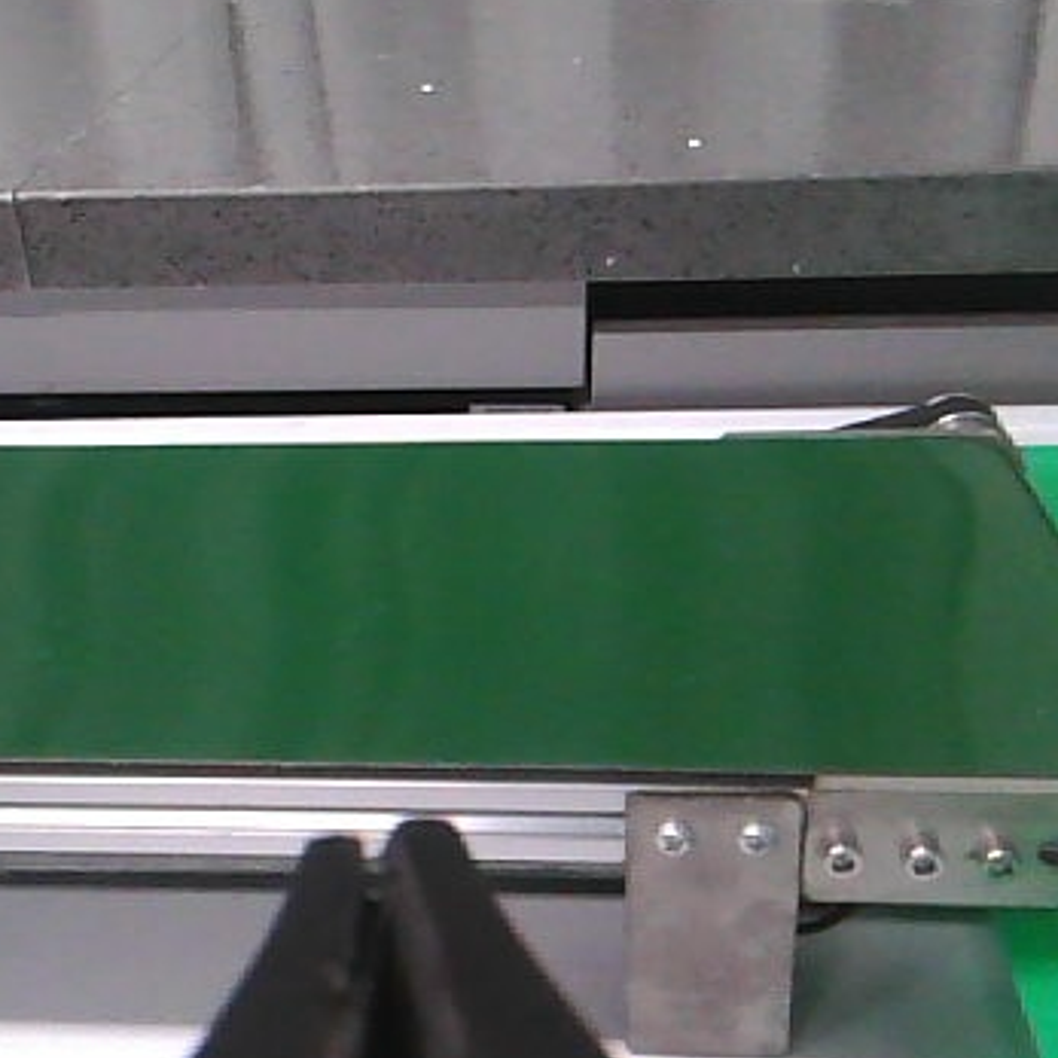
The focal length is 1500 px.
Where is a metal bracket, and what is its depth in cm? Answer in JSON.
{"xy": [714, 858], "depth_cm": 29.7}
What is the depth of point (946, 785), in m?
0.286
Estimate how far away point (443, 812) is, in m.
0.303
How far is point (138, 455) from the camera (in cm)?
43.1
